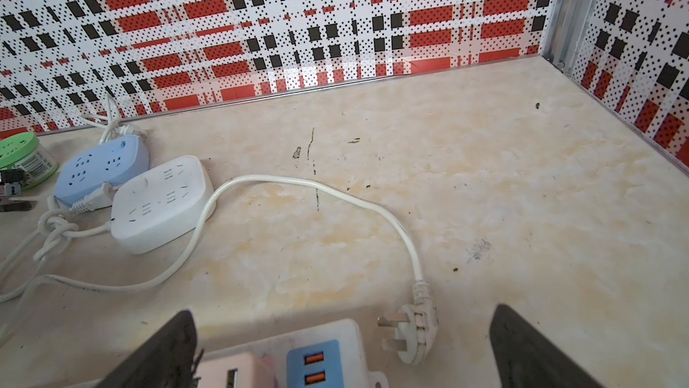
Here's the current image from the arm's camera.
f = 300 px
Query: The white socket block located at 158,203 within 0.15 meters of the fingers' ends? (yes/no)
Result: no
